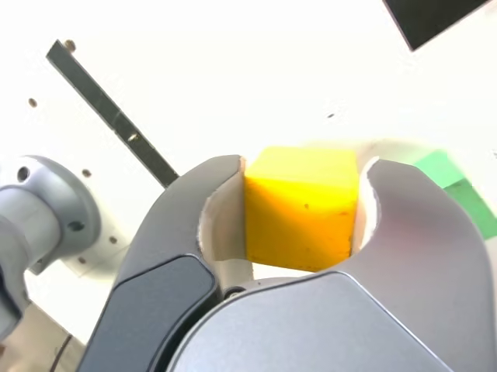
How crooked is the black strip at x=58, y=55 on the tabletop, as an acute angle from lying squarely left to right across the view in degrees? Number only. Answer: 50
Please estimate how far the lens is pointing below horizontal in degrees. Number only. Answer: 59
